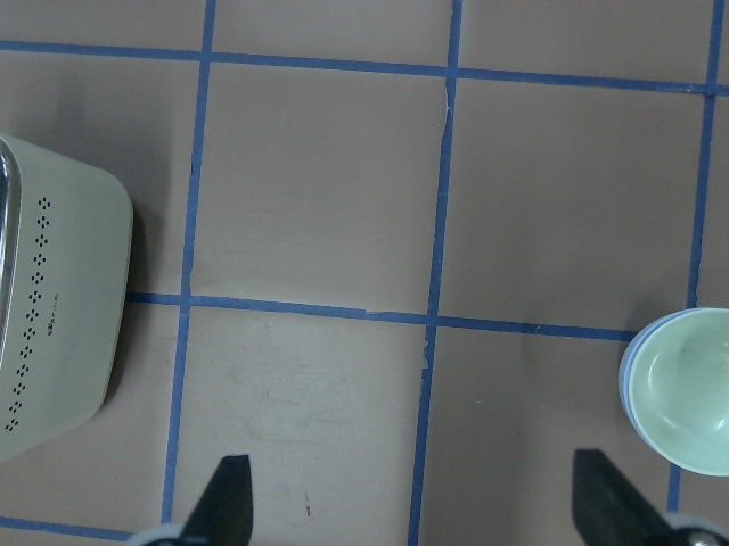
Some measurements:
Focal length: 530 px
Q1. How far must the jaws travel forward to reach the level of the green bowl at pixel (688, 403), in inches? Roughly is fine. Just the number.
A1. 12

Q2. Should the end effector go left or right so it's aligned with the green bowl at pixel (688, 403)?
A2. right

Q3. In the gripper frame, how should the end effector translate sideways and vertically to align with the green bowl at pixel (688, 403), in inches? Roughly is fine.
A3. right by 11, then down by 4

